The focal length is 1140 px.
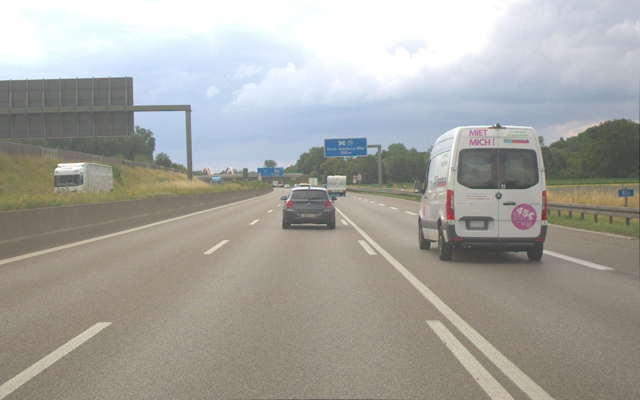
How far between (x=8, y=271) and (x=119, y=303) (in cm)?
546

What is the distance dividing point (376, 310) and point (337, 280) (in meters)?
4.18

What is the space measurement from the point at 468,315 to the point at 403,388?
16.0 ft

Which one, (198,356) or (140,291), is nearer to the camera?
(198,356)

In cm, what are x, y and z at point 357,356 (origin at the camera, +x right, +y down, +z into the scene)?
(34, 140, 1002)

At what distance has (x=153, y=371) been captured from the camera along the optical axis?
9248mm

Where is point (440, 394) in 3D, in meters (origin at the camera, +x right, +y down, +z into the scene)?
(0.89, 1.43, 8.25)

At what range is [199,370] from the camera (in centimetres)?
937

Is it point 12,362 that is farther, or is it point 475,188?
point 475,188

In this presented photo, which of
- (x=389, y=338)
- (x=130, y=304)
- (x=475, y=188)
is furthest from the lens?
(x=475, y=188)

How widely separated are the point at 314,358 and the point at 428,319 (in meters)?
3.03

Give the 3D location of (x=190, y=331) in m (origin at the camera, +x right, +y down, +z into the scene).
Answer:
(-1.31, 1.38, 11.71)

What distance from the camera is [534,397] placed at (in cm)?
813

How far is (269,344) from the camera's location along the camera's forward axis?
1074 centimetres

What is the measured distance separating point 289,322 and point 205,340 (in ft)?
5.23

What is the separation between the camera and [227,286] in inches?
656

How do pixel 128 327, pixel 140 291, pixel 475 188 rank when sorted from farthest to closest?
1. pixel 475 188
2. pixel 140 291
3. pixel 128 327

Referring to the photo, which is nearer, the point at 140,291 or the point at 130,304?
the point at 130,304

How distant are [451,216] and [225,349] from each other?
12.8m

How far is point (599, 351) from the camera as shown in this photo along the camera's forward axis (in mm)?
10362

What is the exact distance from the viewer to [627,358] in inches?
391

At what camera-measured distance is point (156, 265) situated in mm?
20744

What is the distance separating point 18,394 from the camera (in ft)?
26.9
